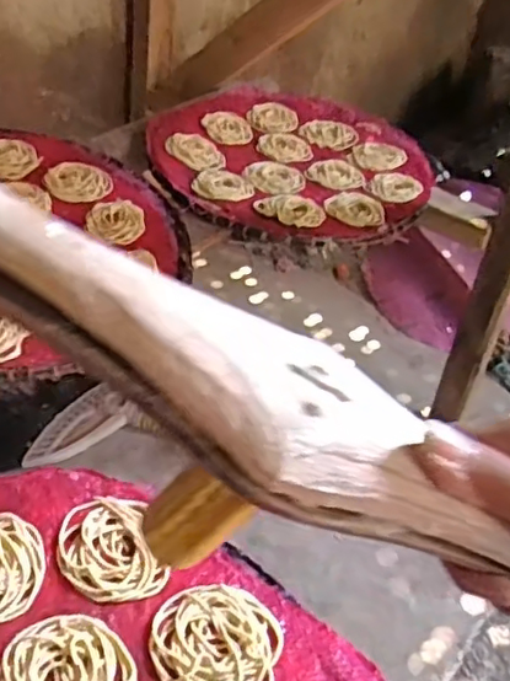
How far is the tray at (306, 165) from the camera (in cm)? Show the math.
Endpoints: (144, 140), (433, 185)
Physical size ≈ 37.3 cm
Size in the image = √((433 − 144)² + (185 − 140)²) = 292 px
Focal length ≈ 760 px
Depth = focal length × physical size ÷ size in the image = 760 × 37.3 ÷ 292 = 97.1 cm
